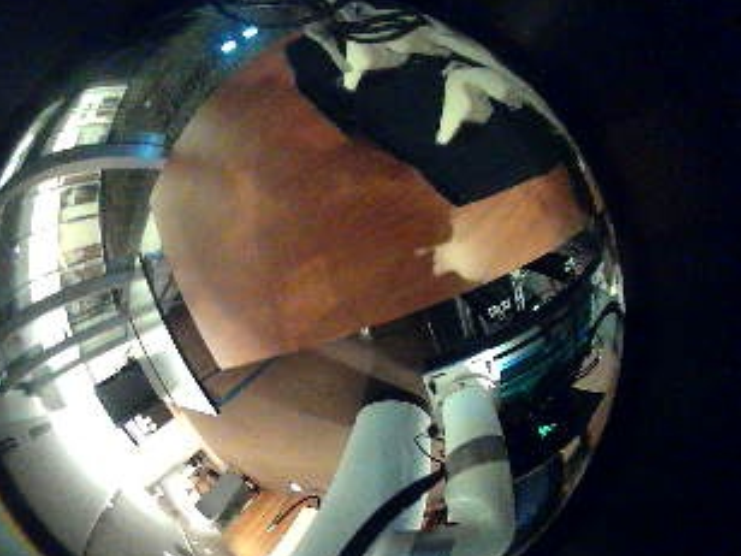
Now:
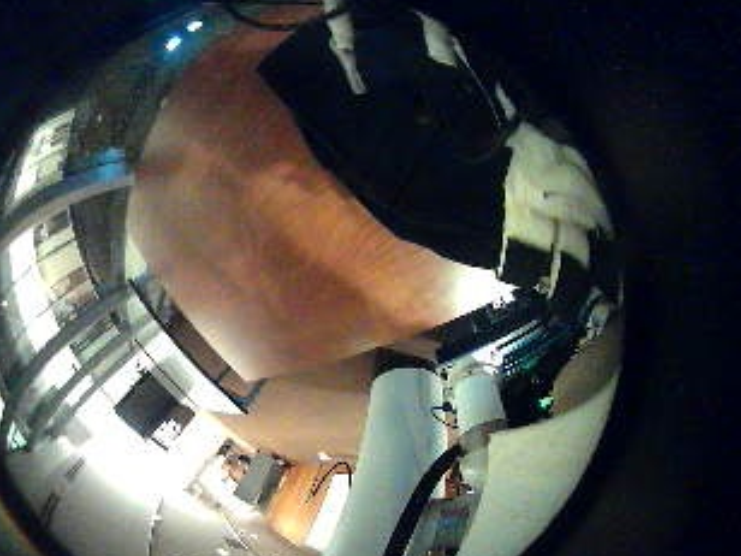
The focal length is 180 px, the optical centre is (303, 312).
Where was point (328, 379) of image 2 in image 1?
[313, 403]
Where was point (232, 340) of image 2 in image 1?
[215, 317]
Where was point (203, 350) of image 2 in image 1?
[198, 351]
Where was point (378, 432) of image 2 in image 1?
[355, 463]
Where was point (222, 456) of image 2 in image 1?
[191, 466]
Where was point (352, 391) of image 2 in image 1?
[334, 421]
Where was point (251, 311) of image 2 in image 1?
[238, 283]
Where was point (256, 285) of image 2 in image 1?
[248, 254]
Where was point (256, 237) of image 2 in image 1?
[257, 208]
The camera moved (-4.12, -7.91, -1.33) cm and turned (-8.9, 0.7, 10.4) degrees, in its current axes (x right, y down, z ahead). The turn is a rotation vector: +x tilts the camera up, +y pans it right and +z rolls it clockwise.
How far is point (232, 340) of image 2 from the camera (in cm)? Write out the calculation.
Match in image 1: (215, 317)
Lens distortion: small
Without the rotation = (215, 317) rotated by (8.9, -0.7, -10.4) degrees = (212, 305)
Disparity in y = 305 - 340 = -35 px
Pixels from centre = 305 - 312 = -7 px
Depth = (focal length · move down - pixels from centre · move ahead) / disparity = (180 · (-7.91) - (-7) · (-1.33)) / (-35) = (-1423.8 - 9.31) / (-35) = -1433.11 / (-35) = 40.9 cm
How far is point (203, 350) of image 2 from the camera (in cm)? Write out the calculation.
Match in image 1: (198, 351)
Lens distortion: too large to triangulate
Depth by eye ≈ 231.9 cm
